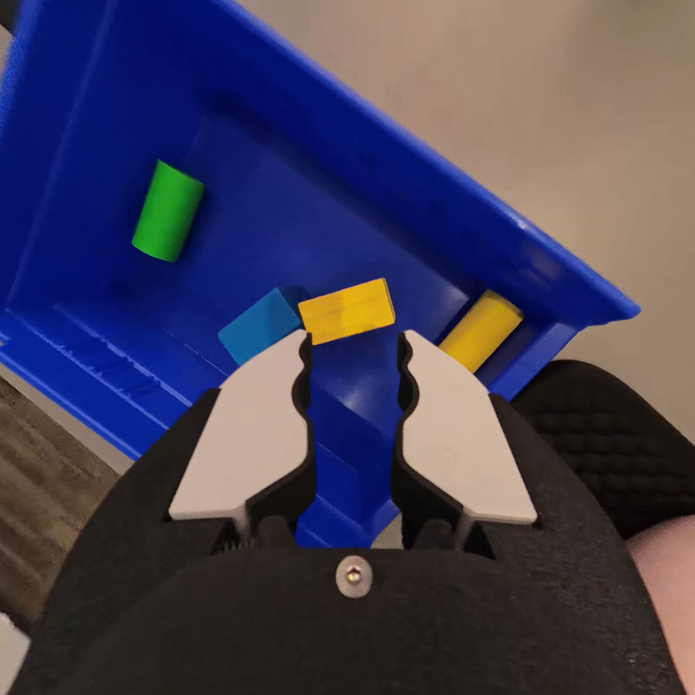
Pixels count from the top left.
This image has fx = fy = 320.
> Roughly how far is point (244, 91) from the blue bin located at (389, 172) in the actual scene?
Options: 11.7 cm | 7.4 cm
11.7 cm
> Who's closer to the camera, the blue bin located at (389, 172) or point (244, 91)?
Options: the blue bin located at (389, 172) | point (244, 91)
the blue bin located at (389, 172)
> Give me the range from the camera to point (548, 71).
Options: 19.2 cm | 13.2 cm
19.2 cm
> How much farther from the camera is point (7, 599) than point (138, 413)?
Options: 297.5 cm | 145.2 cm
145.2 cm
